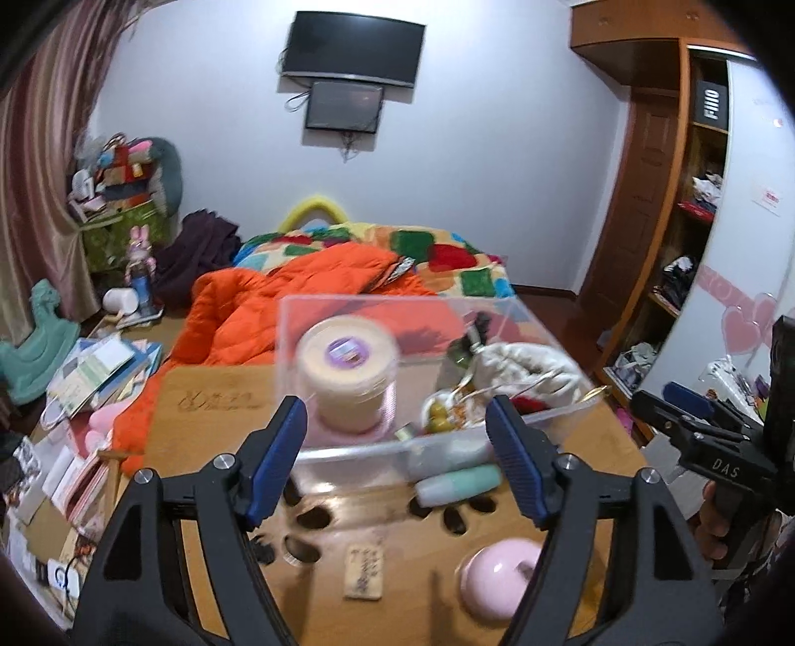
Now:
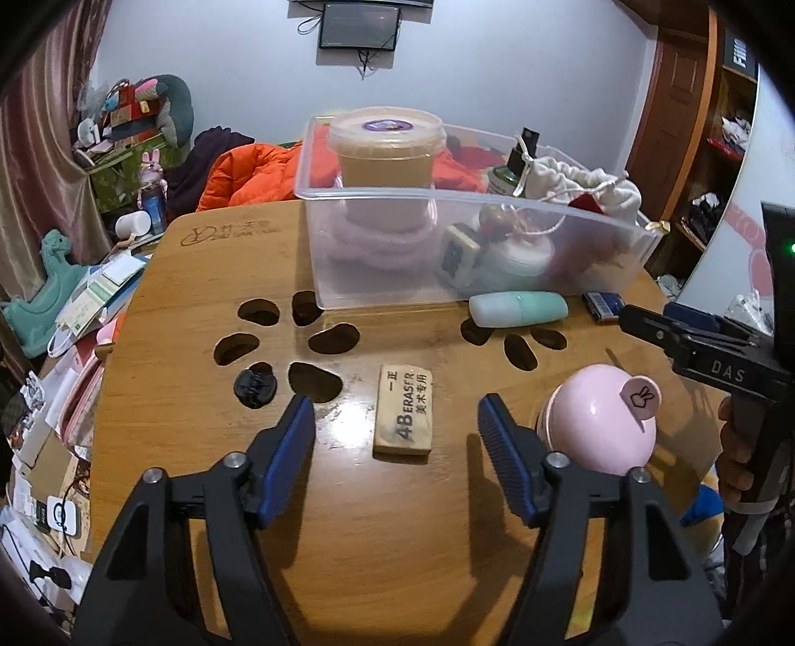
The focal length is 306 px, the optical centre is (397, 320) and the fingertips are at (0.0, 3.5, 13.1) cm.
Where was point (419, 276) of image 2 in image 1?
[377, 467]
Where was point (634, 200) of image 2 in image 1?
[572, 384]
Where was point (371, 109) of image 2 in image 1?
[338, 319]
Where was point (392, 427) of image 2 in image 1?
[354, 585]
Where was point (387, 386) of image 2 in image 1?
[350, 559]
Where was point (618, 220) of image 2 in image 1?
[551, 410]
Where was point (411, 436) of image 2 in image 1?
[367, 590]
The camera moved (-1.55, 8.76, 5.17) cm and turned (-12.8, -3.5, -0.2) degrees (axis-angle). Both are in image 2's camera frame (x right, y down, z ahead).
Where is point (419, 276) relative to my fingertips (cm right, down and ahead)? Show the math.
Same point in image 1: (377, 467)
Lens distortion: too large to triangulate
Estimated depth ≈ 16.1 cm
Right of the camera = (x − centre x) × depth ÷ focal length = (419 − 397) × 16.1 ÷ 306 = 1.2 cm
Down from the camera = (y − centre y) × depth ÷ focal length = (276 − 320) × 16.1 ÷ 306 = -2.3 cm
Offset = (right, down, depth) − fingertips = (1.2, -2.3, 16.1) − (0.0, 3.5, 13.1) = (1.2, -5.8, 3.0) cm
Between the fingers? no
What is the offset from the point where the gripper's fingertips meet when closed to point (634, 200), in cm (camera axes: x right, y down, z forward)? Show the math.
Same point in image 1: (572, 384)
Lens distortion: too large to triangulate
Estimated depth ≈ 15.3 cm
Right of the camera ≈ 16.5 cm
Down from the camera ≈ -8.4 cm
Offset = (right, down, depth) − fingertips = (16.5, -8.4, 15.3) − (0.0, 3.5, 13.1) = (16.5, -11.9, 2.2) cm
Between the fingers? no
